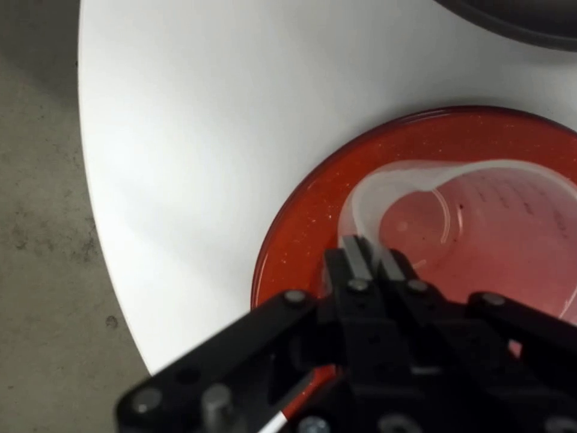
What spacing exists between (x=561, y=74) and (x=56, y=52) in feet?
3.445

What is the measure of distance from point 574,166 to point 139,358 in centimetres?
118.5

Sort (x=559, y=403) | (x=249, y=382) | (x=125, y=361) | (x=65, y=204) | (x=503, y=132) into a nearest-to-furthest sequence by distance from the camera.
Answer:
(x=559, y=403) < (x=249, y=382) < (x=503, y=132) < (x=65, y=204) < (x=125, y=361)

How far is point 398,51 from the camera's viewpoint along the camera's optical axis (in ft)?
0.898

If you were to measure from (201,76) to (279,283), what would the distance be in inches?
5.55

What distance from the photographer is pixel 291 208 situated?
0.879ft

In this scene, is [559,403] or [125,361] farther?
[125,361]

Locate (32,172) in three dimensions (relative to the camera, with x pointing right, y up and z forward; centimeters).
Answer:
(-63.1, 10.7, 107.1)

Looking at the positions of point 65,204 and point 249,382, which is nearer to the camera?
point 249,382

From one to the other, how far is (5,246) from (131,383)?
1.628ft

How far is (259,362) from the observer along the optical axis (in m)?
0.102

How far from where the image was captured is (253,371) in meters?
0.100

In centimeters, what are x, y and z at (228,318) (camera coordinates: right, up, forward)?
(-4.4, -7.5, 32.3)

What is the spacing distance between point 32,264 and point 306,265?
42.96 inches

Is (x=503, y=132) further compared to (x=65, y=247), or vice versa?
(x=65, y=247)

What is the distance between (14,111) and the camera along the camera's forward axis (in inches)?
40.73

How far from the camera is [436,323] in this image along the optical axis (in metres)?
0.106

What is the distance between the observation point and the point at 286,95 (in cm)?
28.2

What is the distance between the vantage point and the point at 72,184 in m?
1.080

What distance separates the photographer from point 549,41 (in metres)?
0.216

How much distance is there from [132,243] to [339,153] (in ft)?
0.523

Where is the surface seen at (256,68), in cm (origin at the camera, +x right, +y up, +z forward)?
(-2.0, 9.3, 27.8)

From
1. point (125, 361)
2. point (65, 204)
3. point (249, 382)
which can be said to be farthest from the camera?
point (125, 361)
